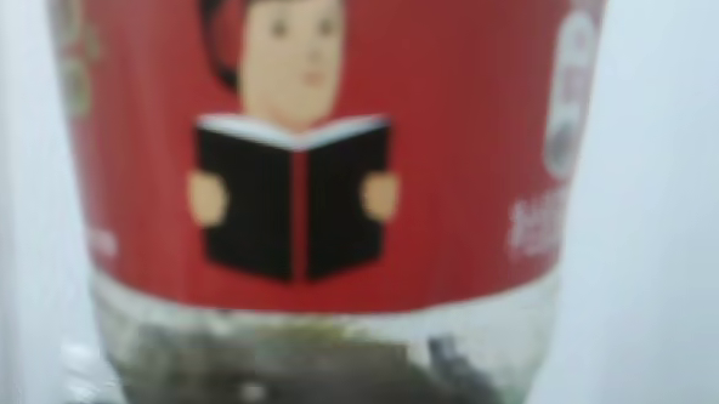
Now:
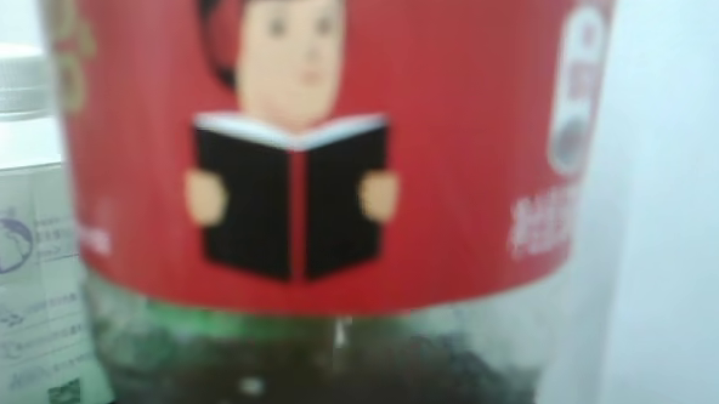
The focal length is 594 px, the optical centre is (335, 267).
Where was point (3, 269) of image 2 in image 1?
out of view
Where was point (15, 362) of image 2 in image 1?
out of view
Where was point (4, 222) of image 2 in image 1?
out of view
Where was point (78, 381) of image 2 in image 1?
out of view
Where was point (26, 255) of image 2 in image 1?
out of view
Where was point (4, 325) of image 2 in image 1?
out of view
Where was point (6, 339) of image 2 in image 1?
out of view
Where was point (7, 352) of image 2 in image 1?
out of view
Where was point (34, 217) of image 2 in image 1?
out of view
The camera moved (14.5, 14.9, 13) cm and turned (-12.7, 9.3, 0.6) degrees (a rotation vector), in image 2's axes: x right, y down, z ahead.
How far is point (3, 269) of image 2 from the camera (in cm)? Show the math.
Same point in image 1: out of view, so can't triangulate
Depth ≈ 18.5 cm
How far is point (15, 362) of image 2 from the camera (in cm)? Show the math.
Same point in image 1: out of view, so can't triangulate
Depth ≈ 19.8 cm
